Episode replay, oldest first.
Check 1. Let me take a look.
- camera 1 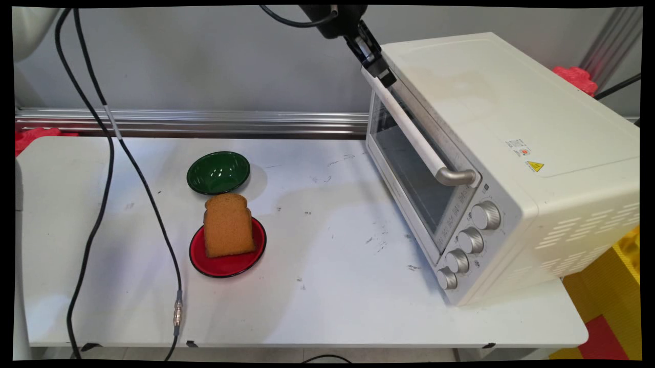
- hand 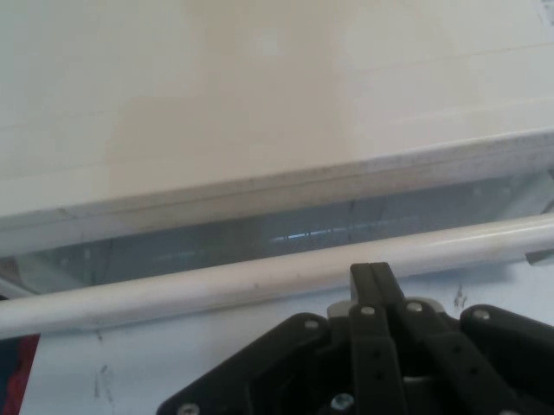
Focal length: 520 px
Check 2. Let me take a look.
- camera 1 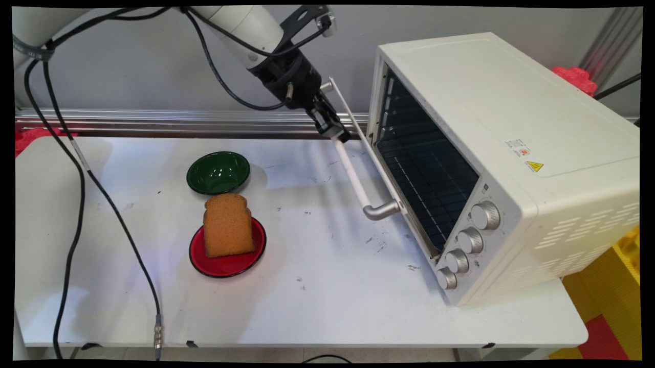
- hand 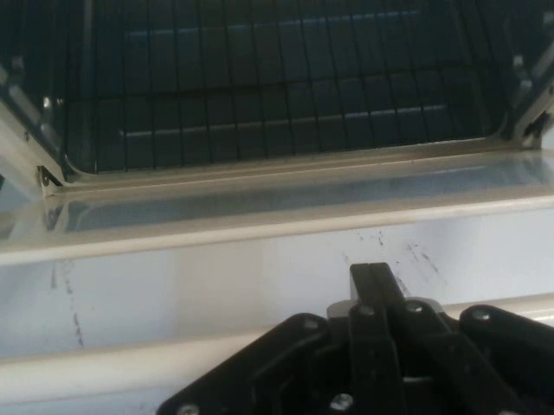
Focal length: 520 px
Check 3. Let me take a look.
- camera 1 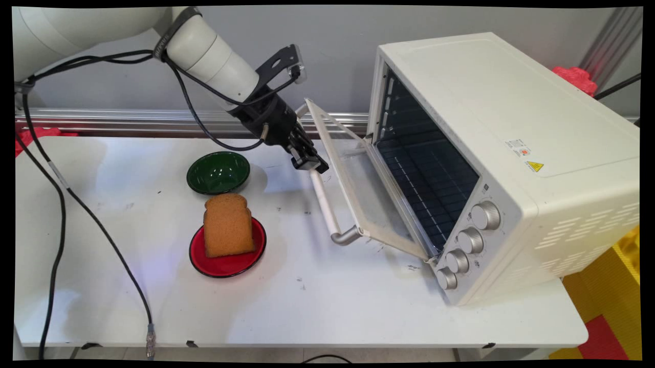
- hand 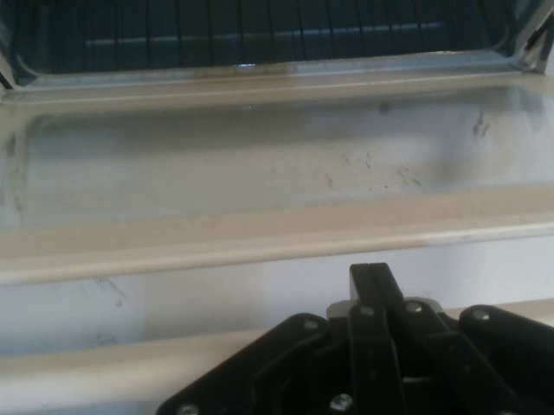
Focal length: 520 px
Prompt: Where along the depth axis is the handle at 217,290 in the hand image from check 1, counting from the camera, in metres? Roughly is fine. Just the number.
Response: 0.27

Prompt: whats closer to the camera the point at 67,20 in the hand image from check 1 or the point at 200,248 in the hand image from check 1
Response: point at 67,20 in the hand image from check 1

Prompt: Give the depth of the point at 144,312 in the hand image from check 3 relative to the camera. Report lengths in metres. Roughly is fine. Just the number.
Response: 0.38

